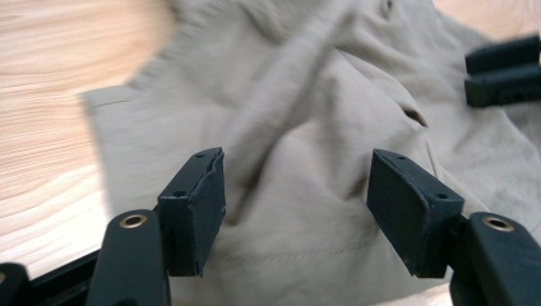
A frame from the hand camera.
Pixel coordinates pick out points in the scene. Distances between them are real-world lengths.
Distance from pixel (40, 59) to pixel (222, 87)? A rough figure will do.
approximately 0.13m
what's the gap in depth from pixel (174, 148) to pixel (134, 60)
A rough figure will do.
approximately 0.03m
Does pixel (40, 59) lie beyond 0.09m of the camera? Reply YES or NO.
YES
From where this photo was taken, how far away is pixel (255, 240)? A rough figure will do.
approximately 0.12m
